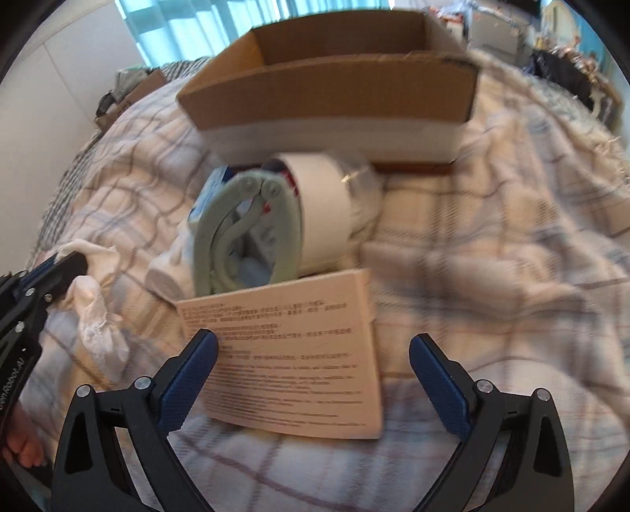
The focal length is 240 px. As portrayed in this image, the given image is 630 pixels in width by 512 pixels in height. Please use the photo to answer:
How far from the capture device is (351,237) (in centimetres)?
16.3

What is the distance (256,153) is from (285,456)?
21.3 cm

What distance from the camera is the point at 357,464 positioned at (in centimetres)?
7.8

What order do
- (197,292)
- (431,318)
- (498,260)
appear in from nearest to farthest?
(498,260)
(431,318)
(197,292)

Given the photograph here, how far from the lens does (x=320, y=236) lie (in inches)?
5.02

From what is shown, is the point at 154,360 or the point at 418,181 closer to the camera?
the point at 154,360

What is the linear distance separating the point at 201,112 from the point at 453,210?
0.202 metres

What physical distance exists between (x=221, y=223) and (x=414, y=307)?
120 millimetres

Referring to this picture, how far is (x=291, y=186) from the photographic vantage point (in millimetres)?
120

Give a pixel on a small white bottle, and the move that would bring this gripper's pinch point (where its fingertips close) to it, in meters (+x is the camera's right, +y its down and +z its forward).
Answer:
(169, 276), offset (-0.101, -0.028, 0.018)

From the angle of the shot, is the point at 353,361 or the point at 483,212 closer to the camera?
the point at 353,361

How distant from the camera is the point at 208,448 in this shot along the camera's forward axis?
0.320 ft

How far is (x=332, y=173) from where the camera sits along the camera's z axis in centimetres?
13.0

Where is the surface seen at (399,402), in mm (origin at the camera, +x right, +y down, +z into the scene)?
(41, 67, 99)

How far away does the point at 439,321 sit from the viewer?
0.119 metres

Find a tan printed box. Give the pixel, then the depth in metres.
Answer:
(291, 355), 0.094 metres

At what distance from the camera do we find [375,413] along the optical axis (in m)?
0.082

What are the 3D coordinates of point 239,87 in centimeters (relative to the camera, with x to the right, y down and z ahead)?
(-4.9, -11.7, 12.5)

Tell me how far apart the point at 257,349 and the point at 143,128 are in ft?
1.334

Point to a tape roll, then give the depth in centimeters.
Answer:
(323, 209), 12.4 centimeters
